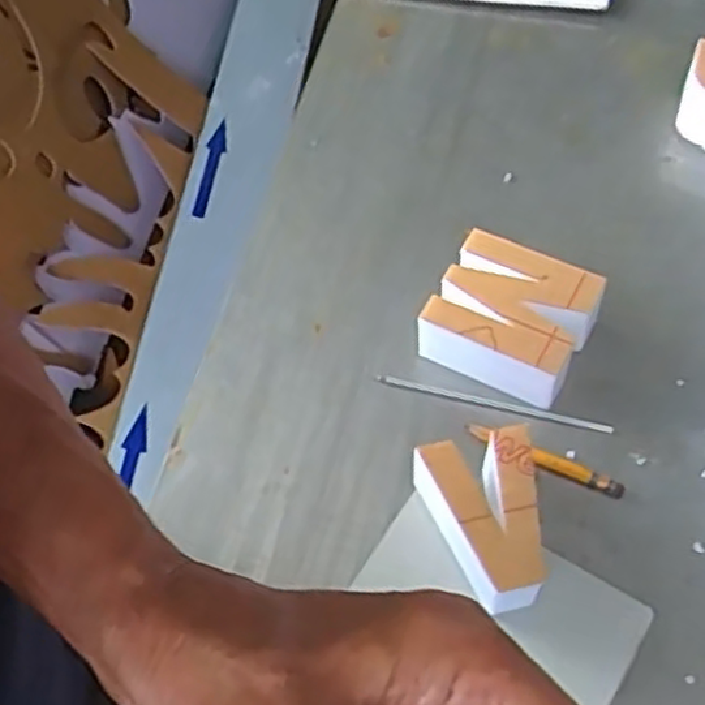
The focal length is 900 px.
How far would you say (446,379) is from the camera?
52.6 cm

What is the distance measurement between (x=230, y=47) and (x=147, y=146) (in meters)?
0.344

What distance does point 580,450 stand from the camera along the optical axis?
19.66 inches

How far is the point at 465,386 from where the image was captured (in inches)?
20.58

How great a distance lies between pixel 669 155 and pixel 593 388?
186 mm

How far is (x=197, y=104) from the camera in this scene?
1.573 metres

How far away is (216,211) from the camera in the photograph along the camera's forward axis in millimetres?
1839

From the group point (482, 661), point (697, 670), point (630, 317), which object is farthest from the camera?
point (630, 317)

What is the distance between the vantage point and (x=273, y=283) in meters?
0.562

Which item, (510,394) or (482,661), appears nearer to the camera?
(482,661)

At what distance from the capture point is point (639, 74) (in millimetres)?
646

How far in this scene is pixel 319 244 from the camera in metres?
0.576

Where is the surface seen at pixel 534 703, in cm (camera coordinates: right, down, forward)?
(4.5, 8.7, 21.8)

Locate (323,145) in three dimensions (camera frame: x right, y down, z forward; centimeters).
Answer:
(-2.0, -14.2, 62.3)

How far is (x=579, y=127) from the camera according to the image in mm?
608

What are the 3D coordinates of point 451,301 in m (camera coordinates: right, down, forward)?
(0.056, -0.029, 0.508)

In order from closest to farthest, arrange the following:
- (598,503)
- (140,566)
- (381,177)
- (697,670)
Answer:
(140,566) < (697,670) < (598,503) < (381,177)

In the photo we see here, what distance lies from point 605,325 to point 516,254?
72 millimetres

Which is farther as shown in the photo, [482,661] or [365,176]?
[365,176]

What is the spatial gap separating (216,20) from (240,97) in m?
0.145

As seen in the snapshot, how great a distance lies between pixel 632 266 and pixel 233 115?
138.0 centimetres

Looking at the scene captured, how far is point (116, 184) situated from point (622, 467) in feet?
3.843

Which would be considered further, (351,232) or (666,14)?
(666,14)
